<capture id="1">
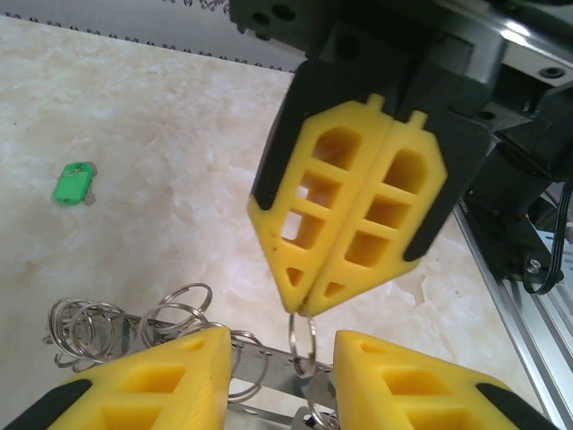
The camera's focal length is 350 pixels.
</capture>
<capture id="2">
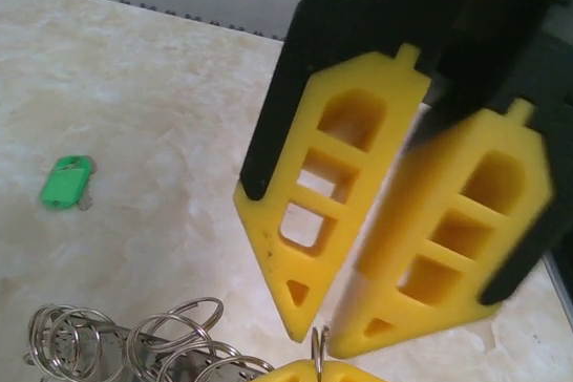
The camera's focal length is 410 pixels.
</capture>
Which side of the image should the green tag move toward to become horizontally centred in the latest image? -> right
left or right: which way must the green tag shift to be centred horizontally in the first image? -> right
